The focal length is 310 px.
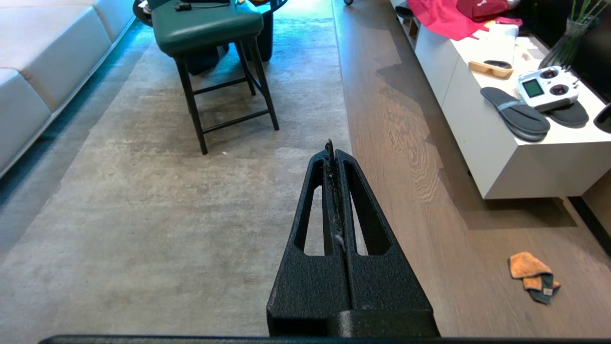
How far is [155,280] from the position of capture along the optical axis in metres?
1.161

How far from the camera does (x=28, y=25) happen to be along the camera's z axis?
1.754m

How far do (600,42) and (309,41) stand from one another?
1654mm

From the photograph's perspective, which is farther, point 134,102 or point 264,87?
point 134,102

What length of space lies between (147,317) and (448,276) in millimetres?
1089

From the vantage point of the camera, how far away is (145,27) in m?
2.595

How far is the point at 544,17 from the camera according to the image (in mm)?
1357

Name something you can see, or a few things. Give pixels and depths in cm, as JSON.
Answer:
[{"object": "orange-tan cloth", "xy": [529, 270], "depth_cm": 108.0}, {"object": "wood-plank floor", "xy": [430, 229], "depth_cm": 124.5}]

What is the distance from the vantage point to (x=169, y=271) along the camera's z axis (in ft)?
3.873

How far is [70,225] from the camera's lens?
134.0 cm

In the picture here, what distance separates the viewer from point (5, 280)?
1193 millimetres

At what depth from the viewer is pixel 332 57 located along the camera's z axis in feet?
6.981

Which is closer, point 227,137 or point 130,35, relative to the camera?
point 227,137

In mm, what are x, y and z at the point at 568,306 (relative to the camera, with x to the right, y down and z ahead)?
(885, 432, 1028)

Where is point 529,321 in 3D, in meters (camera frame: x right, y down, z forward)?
(0.738, 0.474, 1.005)

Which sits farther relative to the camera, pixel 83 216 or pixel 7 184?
pixel 7 184

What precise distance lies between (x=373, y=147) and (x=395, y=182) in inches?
9.37

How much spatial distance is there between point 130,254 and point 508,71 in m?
1.651
